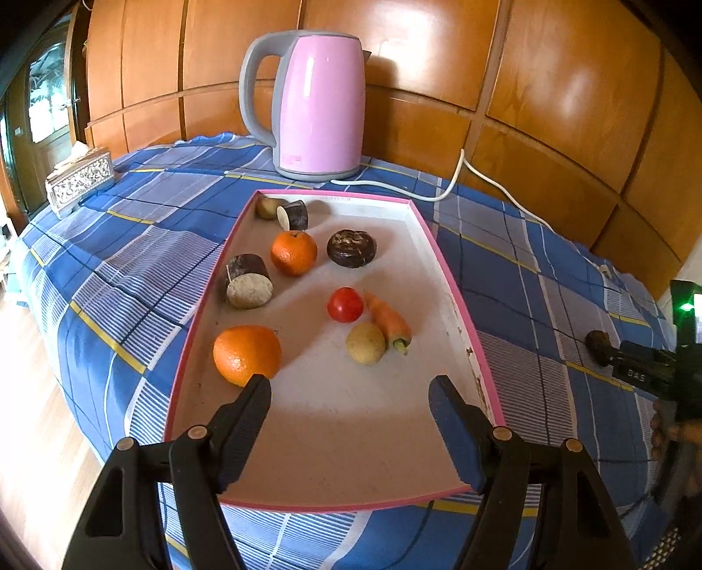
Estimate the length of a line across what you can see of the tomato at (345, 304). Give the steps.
Real span ~ 2.5 cm
Opposite edges: (332, 318), (357, 293)
Apparent span = sqrt((357 - 332)**2 + (318 - 293)**2) = 35 px
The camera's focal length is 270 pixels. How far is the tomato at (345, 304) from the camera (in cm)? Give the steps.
Distance = focal length * real span / apparent span = 270 * 2.5 / 35 = 19.3 cm
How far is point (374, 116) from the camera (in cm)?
43.8
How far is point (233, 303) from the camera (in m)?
0.19
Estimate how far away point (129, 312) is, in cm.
17.5
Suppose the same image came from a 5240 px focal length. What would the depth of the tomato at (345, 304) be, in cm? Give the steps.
Distance = focal length * real span / apparent span = 5240 * 2.5 / 35 = 374.3 cm
